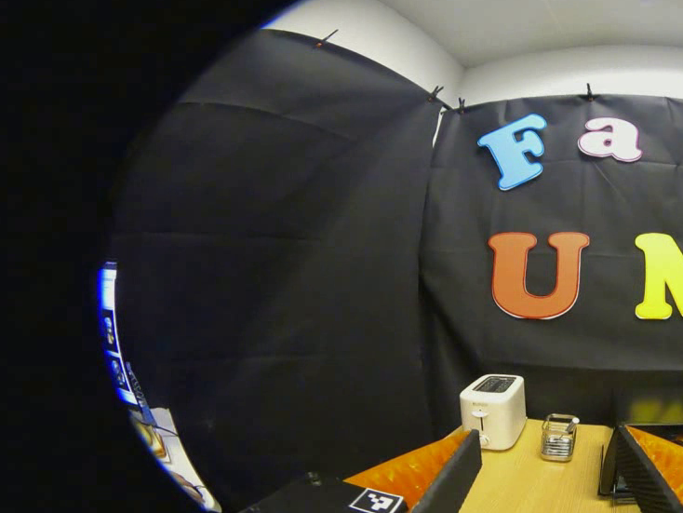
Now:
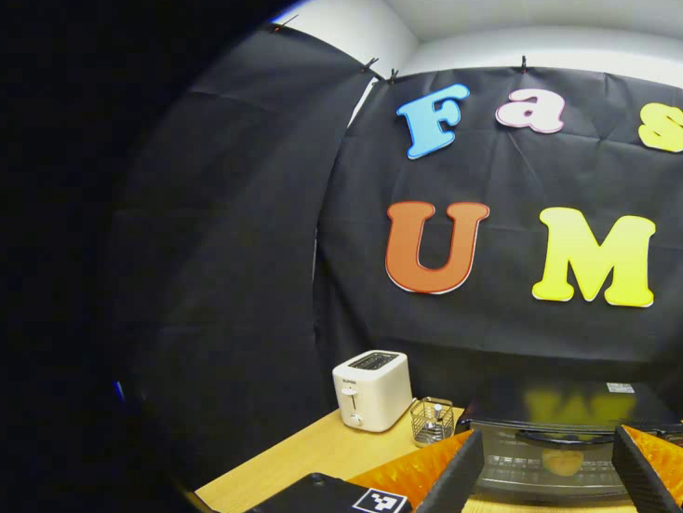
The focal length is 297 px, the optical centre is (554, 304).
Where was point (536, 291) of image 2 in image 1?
[639, 312]
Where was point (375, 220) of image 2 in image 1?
[476, 250]
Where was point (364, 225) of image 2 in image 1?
[465, 256]
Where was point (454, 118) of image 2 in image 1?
[538, 149]
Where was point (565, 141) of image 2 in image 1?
[646, 168]
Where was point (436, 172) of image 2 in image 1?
[531, 203]
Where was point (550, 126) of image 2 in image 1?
[630, 154]
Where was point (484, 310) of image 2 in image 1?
[591, 331]
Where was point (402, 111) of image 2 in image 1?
[483, 142]
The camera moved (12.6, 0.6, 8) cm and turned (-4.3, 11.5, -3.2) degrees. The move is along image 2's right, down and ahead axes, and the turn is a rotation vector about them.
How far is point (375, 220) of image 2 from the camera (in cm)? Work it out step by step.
Same point in image 1: (476, 250)
Lens distortion: too large to triangulate
Estimated depth ≈ 73.1 cm
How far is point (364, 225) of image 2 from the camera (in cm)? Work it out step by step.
Same point in image 1: (465, 256)
Lens distortion: too large to triangulate
Estimated depth ≈ 72.4 cm
